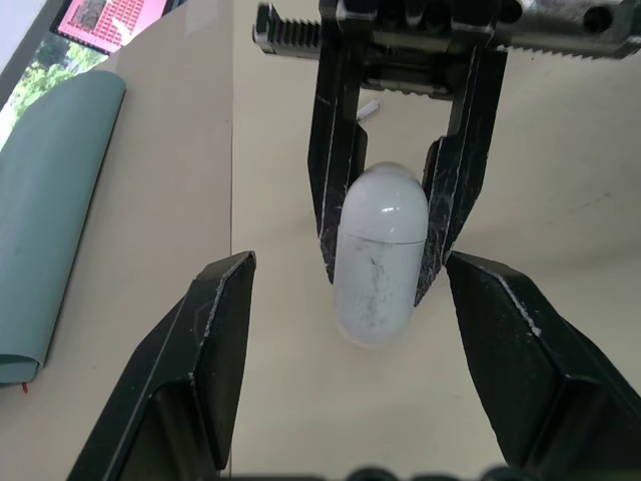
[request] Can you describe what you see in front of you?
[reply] A black gripper is holding a glossy white capsule-shaped object over a pale surface, and another pair of dark jaws reaches in from the bottom of the view. On the left there is a rolled-up grey-green sheet or mat, with something pink in the top left corner.
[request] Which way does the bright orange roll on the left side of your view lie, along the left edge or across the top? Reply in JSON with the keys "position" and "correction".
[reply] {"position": "along the left edge", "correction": "The roll is grey-green, not bright orange."}
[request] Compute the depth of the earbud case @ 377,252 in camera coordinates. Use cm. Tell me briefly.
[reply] 9.5 cm.
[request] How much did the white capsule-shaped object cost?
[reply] I can't tell its price from what I see.
